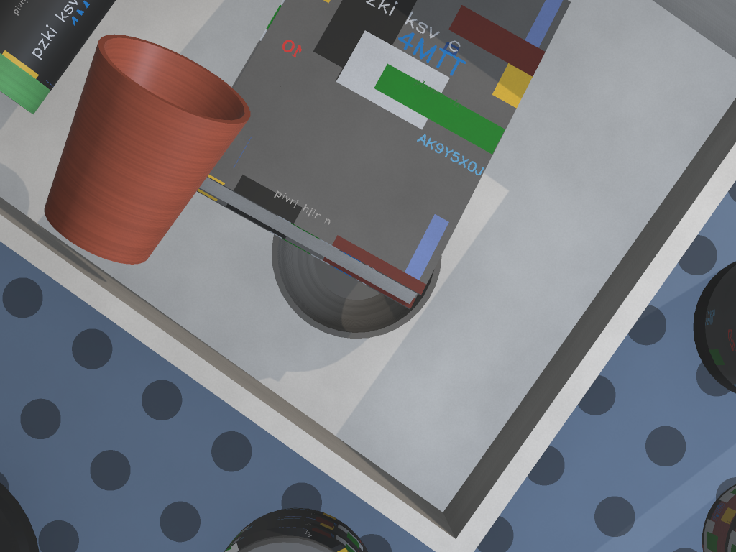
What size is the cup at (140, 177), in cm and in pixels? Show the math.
Actual size ≈ 10.5 cm
Edge pixels: (113, 261), (182, 55)
Apparent size = √((182 − 113)² + (261 − 55)²) = 217 px
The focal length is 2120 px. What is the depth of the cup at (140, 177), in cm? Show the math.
Distance = focal length × actual size / apparent size = 2120 × 10.5 / 217 = 102.6 cm
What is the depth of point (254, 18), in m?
1.107
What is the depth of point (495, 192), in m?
1.103
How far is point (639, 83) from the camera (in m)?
1.105
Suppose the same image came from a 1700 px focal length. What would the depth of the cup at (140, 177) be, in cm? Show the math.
Distance = focal length × actual size / apparent size = 1700 × 10.5 / 217 = 82.3 cm
